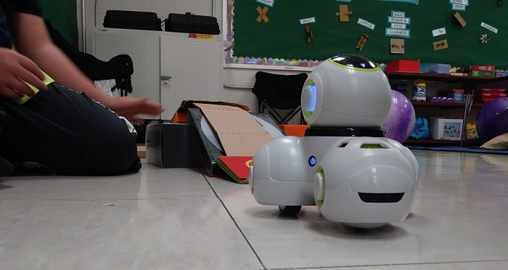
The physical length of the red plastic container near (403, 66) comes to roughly 0.28 meters.
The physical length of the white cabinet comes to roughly 0.98 meters.
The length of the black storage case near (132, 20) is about 0.41 meters.
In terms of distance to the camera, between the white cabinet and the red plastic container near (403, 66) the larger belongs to the red plastic container.
